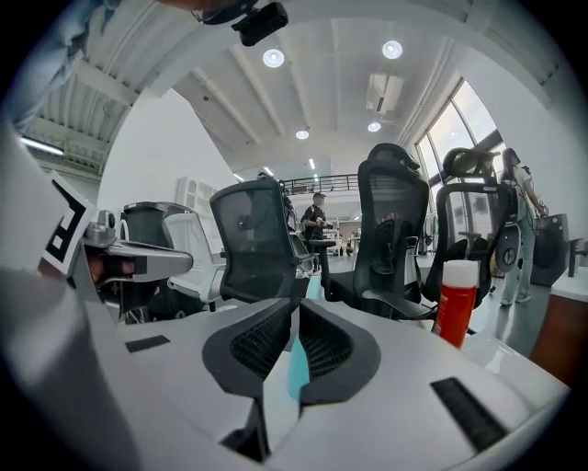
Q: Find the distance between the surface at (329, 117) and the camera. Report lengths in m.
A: 4.735 m, roughly.
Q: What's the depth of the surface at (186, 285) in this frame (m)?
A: About 0.730 m from the camera.
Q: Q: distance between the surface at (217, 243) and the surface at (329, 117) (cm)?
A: I get 620.9 cm.
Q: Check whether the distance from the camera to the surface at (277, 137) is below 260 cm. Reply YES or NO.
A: NO
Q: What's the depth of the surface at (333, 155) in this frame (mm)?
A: 5575 mm or so.
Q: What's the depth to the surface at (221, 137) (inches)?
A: It's roughly 226.4 in from the lens.
